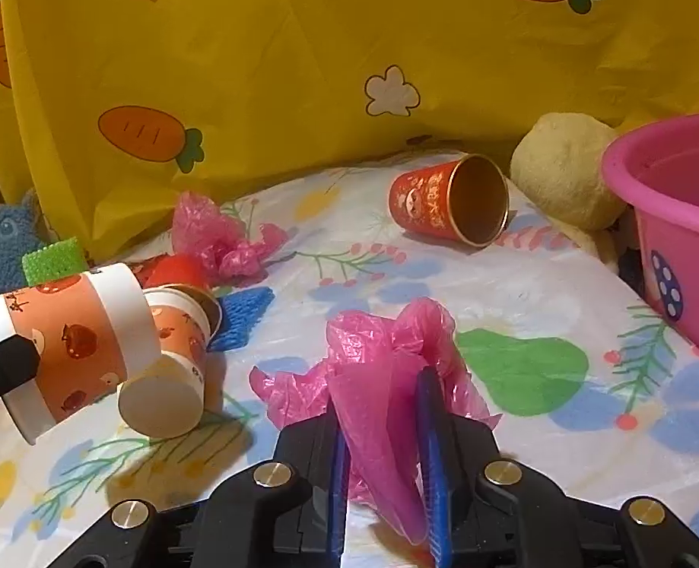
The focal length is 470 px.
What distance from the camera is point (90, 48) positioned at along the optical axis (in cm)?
52.9

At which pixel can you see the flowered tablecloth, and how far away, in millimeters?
(538, 261), 311 millimeters

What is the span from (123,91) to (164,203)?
0.175 metres

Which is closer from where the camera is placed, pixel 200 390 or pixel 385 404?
pixel 385 404

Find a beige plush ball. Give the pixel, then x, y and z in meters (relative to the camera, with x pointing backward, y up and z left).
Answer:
(568, 170), at (-0.432, 0.116, -0.222)

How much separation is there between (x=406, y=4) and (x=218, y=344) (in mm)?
425

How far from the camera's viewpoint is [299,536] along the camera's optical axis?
2.68 inches

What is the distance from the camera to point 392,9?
470mm

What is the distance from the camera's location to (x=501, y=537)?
0.066 m

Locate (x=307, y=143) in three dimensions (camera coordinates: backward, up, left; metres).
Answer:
(-0.564, 0.174, 0.053)

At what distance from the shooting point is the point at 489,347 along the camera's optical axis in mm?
255

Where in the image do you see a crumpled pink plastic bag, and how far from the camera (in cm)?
[379,368], 11.4 cm

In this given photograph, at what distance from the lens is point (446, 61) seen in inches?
19.71

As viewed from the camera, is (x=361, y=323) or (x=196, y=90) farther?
(x=196, y=90)

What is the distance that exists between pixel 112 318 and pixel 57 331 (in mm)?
27

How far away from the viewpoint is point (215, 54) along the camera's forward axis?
0.498 metres

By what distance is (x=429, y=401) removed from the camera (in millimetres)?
101

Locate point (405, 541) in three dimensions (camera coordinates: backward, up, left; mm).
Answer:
(-168, -104, -21)

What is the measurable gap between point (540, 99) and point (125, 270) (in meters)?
0.531

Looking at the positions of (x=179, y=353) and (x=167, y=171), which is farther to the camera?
(x=167, y=171)
